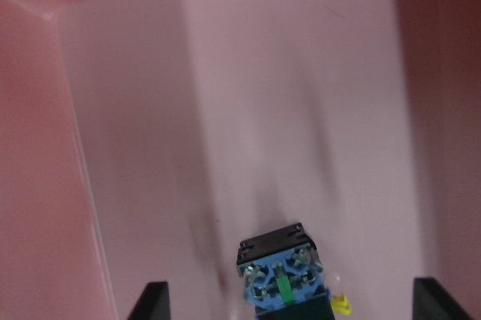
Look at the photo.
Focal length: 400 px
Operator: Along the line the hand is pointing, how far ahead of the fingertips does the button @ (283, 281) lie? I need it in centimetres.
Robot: 1.3 centimetres.
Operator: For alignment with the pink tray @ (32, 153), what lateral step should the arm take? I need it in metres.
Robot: Left: 0.101 metres.
